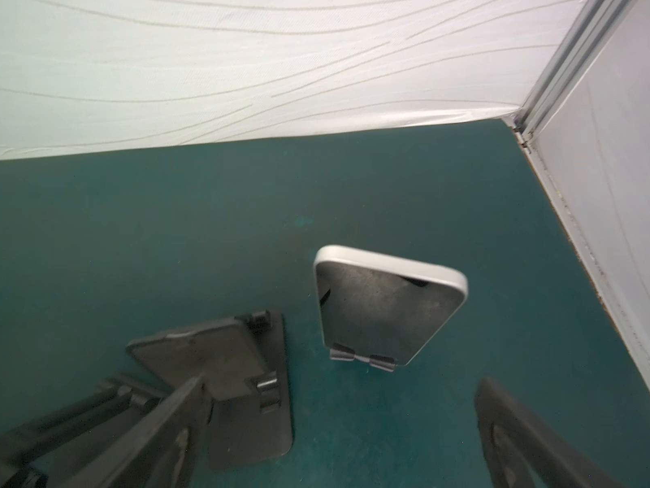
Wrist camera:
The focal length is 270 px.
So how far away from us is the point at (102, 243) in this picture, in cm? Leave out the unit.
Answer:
33.9
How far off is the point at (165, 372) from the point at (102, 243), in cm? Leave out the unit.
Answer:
23.9
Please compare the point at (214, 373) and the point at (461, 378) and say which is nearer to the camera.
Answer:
point at (214, 373)
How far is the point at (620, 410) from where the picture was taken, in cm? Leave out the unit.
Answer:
22.8
